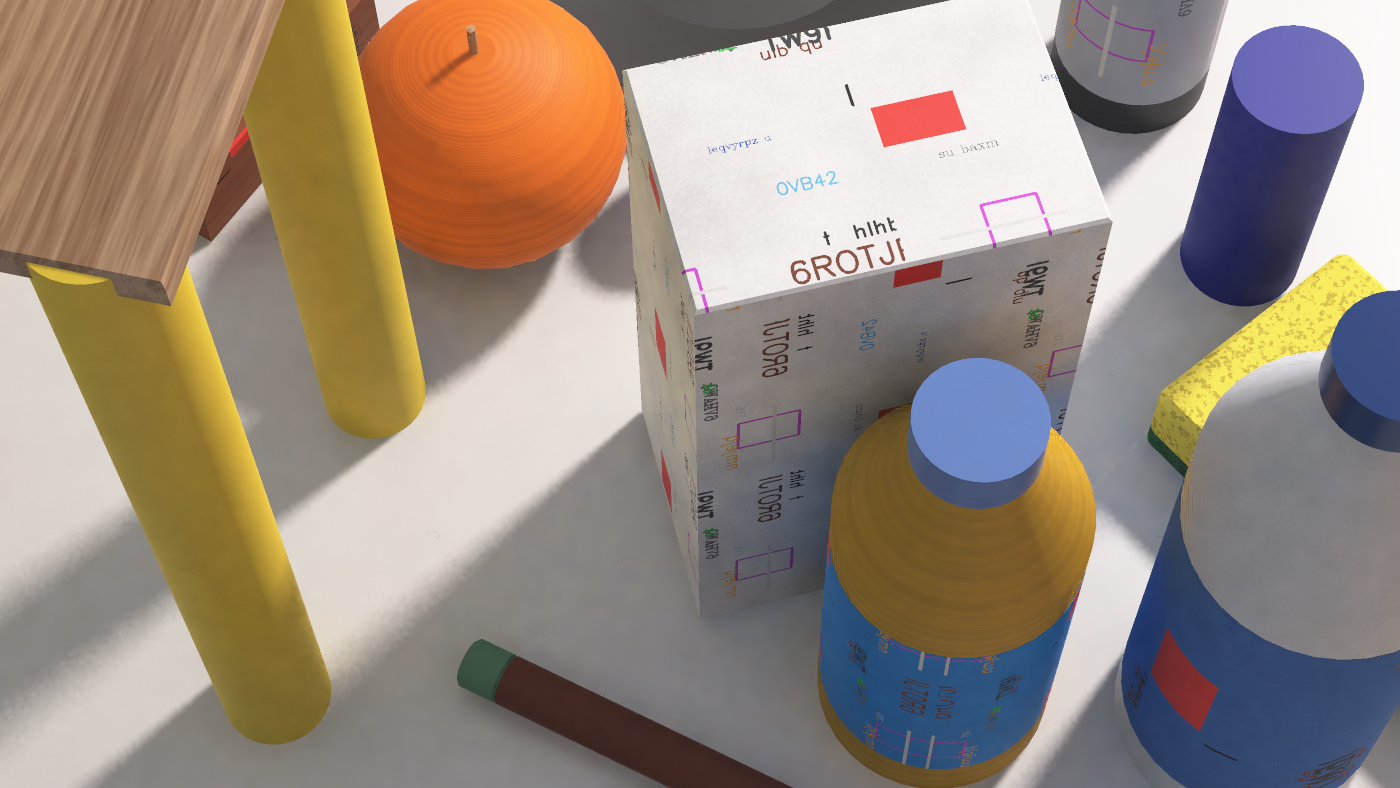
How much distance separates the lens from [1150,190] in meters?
0.77

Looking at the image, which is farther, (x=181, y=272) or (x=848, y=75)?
(x=848, y=75)

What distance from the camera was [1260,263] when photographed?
73.3cm

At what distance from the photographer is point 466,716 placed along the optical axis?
698 mm

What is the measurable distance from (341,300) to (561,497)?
94 millimetres

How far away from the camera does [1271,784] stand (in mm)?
651

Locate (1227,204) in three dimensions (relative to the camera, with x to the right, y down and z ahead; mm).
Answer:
(141, -51, 716)

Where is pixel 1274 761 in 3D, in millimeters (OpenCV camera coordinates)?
(137, 88, 638)

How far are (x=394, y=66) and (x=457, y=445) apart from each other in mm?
105

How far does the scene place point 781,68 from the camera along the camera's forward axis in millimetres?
594

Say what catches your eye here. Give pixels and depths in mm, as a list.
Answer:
- bottle [952, 577]: 589 mm

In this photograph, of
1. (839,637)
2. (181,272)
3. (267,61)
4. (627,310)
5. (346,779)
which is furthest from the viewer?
(627,310)

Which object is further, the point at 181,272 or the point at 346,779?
the point at 346,779

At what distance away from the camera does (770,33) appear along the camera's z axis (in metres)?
0.79

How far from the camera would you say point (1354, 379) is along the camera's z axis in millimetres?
526

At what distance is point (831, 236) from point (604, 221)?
20.3cm

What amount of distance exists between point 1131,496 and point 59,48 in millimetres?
337

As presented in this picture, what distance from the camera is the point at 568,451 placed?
73.4 centimetres
